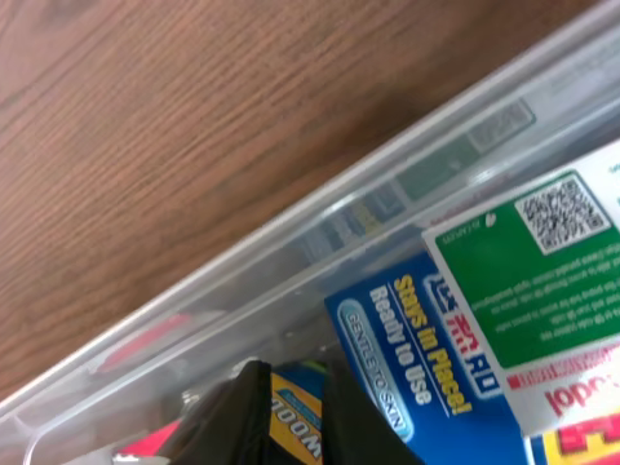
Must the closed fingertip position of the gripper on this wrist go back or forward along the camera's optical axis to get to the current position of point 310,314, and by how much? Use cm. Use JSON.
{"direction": "forward", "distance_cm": 7.7}

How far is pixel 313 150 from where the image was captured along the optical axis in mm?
181

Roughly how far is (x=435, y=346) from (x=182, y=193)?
0.142 meters

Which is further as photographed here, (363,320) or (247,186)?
(247,186)

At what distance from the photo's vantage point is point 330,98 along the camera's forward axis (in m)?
0.180

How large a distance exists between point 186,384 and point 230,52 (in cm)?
16.2

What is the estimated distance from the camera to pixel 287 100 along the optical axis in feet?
0.617

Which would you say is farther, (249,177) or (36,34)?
(36,34)

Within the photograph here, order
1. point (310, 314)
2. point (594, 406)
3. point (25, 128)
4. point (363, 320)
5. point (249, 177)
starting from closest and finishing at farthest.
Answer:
1. point (594, 406)
2. point (363, 320)
3. point (310, 314)
4. point (249, 177)
5. point (25, 128)

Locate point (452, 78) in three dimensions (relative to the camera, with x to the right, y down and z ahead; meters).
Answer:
(0.053, -0.057, 0.159)

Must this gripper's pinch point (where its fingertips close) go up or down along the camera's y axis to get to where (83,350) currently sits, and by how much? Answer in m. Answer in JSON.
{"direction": "down", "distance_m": 0.034}

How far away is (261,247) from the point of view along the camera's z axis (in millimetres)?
187

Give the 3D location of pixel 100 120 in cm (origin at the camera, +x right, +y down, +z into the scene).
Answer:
(-12.5, -6.6, 24.1)

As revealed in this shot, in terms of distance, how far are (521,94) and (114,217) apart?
20.4cm

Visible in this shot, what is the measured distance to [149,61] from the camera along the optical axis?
0.745ft

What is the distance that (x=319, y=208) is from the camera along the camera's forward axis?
17.6cm

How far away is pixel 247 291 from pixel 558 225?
4.97 inches

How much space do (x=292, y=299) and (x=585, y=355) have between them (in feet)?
0.357

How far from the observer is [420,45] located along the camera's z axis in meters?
0.165

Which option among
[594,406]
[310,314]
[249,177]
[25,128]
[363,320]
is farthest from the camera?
[25,128]

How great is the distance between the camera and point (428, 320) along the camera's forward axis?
0.128m

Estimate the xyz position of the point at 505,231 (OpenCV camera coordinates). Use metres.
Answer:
(0.045, 0.000, 0.100)

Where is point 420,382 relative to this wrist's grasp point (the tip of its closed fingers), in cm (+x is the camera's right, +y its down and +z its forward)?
(3.9, 1.1, 3.2)

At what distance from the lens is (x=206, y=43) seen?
211 mm

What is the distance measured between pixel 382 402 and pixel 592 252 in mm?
73

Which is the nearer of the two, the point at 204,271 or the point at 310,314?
the point at 310,314

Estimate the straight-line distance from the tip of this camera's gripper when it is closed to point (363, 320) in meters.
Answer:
0.048
